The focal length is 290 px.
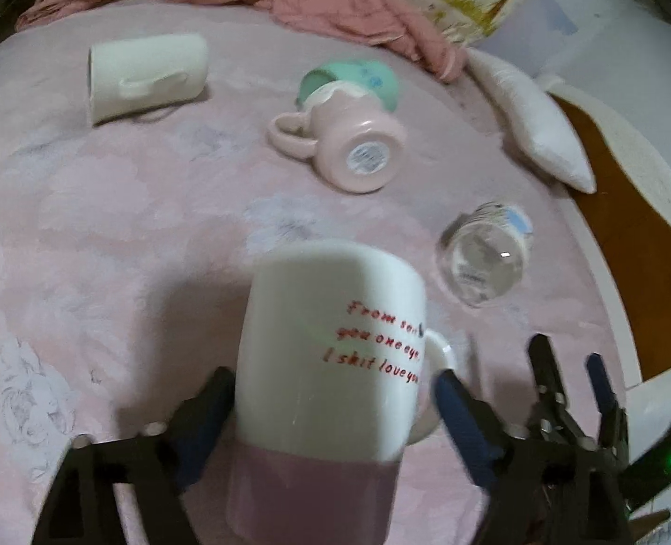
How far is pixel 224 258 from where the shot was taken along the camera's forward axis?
15.7 cm

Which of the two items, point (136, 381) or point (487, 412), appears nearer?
point (487, 412)

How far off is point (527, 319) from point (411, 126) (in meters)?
0.343

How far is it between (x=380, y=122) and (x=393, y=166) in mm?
44

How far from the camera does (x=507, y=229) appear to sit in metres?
0.218

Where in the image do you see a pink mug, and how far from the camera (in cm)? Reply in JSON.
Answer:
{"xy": [348, 140], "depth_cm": 20.6}

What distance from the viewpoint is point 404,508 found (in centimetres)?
11.9

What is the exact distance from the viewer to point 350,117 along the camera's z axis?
8.04 inches

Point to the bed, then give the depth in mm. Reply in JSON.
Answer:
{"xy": [100, 238], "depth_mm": 122}

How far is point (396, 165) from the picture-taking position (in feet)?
0.777

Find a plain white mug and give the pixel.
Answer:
(147, 77)

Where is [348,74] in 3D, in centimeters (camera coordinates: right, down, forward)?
(1.4, -20.8, 24.9)

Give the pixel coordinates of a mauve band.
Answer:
(314, 502)

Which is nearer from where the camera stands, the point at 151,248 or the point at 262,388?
the point at 262,388

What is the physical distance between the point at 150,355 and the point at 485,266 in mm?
250

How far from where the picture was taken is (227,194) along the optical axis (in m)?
0.183

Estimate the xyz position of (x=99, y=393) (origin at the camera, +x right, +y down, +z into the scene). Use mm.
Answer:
(-104, 51, 86)

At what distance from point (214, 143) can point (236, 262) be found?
0.118 metres

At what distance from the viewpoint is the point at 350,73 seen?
250mm

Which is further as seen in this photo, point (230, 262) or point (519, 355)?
point (519, 355)

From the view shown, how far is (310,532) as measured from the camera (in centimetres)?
6.1

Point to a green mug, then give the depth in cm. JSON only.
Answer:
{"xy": [357, 81], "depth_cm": 25.1}
